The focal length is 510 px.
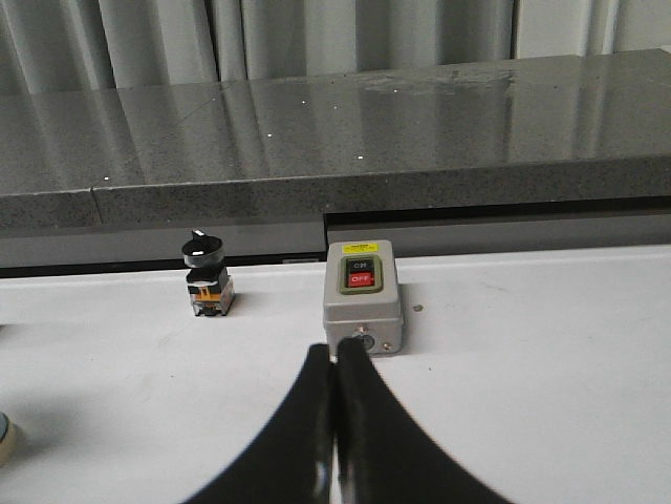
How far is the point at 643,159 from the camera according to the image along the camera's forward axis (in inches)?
18.18

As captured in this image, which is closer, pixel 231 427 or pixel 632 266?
pixel 231 427

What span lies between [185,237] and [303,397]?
472 mm

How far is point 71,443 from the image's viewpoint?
343 mm

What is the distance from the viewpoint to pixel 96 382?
0.396 meters

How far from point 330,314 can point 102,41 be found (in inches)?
36.92

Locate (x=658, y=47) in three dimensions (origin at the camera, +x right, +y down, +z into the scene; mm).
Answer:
(622, -365, 990)

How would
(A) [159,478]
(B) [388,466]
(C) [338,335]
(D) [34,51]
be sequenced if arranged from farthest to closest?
1. (D) [34,51]
2. (C) [338,335]
3. (A) [159,478]
4. (B) [388,466]

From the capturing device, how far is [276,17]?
102.2cm

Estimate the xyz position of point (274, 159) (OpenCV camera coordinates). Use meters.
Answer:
(-0.062, -0.086, 0.550)

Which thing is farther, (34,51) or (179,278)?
(34,51)

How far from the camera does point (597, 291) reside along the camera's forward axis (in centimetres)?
45.0

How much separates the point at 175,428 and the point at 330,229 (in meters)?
0.247

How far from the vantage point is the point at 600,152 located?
48.0cm

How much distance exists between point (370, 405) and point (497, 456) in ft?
0.856

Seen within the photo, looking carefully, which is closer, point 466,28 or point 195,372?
point 195,372

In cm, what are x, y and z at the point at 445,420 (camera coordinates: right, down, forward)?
(7.3, 11.6, 33.5)

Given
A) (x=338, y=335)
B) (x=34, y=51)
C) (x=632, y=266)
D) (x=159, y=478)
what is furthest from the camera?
(x=34, y=51)

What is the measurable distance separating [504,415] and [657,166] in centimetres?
28.3

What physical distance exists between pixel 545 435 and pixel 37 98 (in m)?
1.070

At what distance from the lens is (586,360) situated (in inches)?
14.71

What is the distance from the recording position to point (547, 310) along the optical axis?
1.411 feet

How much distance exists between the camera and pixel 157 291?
1.678 feet
